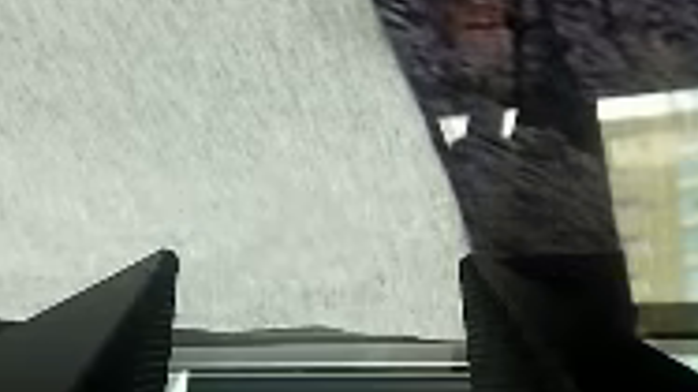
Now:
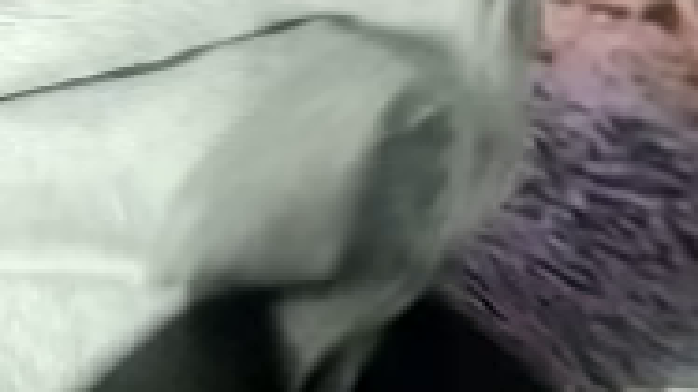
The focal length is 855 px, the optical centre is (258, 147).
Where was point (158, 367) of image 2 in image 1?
on the gripper
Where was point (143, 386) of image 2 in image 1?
on the gripper
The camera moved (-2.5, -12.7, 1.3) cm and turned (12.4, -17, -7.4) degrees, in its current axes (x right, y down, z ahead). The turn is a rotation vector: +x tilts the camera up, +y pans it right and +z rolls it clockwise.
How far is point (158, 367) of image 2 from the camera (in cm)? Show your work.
Same point in image 1: it moves with the camera, so can't triangulate
Depth: about 11.3 cm
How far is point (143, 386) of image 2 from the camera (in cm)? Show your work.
Same point in image 1: it moves with the camera, so can't triangulate
Depth: about 10.9 cm
